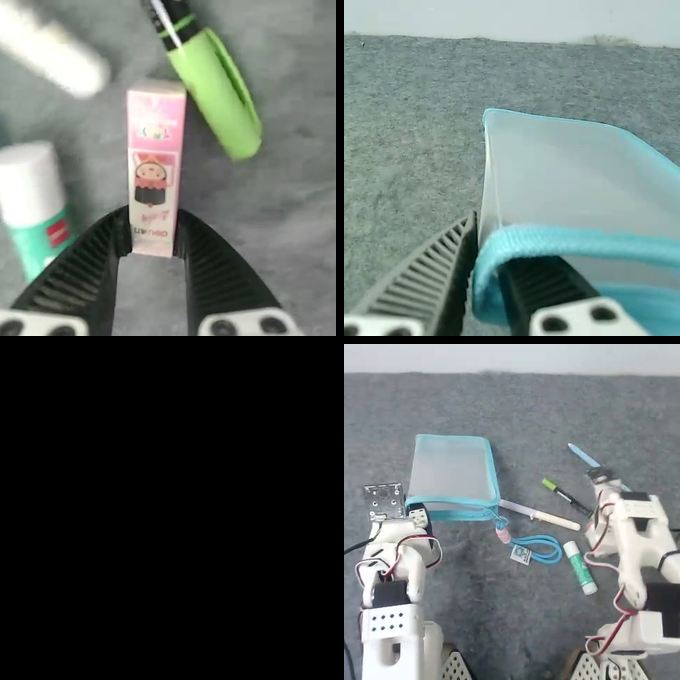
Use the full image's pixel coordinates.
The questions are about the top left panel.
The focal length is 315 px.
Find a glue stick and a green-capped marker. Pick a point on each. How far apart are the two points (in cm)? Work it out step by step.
Glue stick: at (31, 197), depth ≈ 10.9 cm
Green-capped marker: at (220, 91), depth ≈ 9.8 cm
Offset across the image ≈ 7.2 cm
Depth offset = 10.9 − 9.8 = 1.1 cm
Distance = √(offset across the image² + depth offset²) = √(7.2² + 1.1²) = 7.3 cm
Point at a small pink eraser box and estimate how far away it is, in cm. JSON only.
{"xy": [155, 190], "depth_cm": 10.6}
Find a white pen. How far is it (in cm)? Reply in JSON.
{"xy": [28, 45], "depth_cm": 9.2}
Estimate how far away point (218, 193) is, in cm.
12.1
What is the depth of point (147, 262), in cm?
13.8
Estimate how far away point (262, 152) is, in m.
0.11
